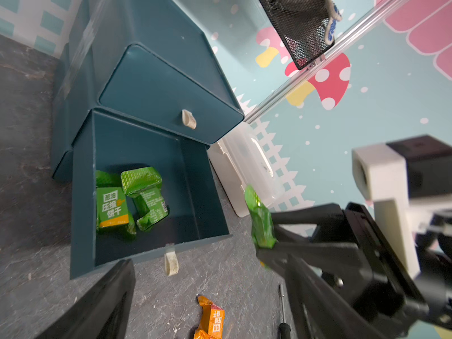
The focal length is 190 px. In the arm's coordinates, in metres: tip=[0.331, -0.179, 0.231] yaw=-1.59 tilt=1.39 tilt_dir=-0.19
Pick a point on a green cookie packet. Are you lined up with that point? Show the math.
Green cookie packet: pixel (141, 180)
Where the gripper would land if lowered straight down: (64, 338)
Error right in the image ≈ -0.009 m (measured in the arm's xy plane; from this camera angle, the point appears right of the landing spot)
Error up in the image ≈ 0.138 m
Image right, in the arm's axes = (cos(yaw), sin(yaw)) = (cos(-1.59), sin(-1.59)) = (-0.019, -1.000)
Image up, in the arm's axes = (-sin(yaw), cos(yaw)) = (1.000, -0.019)
Move = error right · image right + error up · image up = -0.009 · (-0.019, -1.000) + 0.138 · (1.000, -0.019) = (0.138, 0.006) m
Target = tip + move = (0.331, -0.179) + (0.138, 0.006) = (0.469, -0.173) m
Length of the move = √(0.138² + 0.006²) = 0.138 m
Lined up (within 0.02 m)? 0.138 ≥ 0.02, so no
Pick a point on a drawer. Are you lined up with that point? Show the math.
Drawer: pixel (118, 145)
Where the gripper would land if lowered straight down: (64, 338)
Error right in the image ≈ -0.052 m (measured in the arm's xy plane; from this camera angle, the point appears right of the landing spot)
Error up in the image ≈ 0.181 m
Image right, in the arm's axes = (cos(yaw), sin(yaw)) = (cos(-1.59), sin(-1.59)) = (-0.019, -1.000)
Image up, in the arm's axes = (-sin(yaw), cos(yaw)) = (1.000, -0.019)
Move = error right · image right + error up · image up = -0.052 · (-0.019, -1.000) + 0.181 · (1.000, -0.019) = (0.182, 0.049) m
Target = tip + move = (0.331, -0.179) + (0.182, 0.049) = (0.513, -0.130) m
Length of the move = √(0.182² + 0.049²) = 0.188 m
Lined up (within 0.02 m)? 0.188 ≥ 0.02, so no
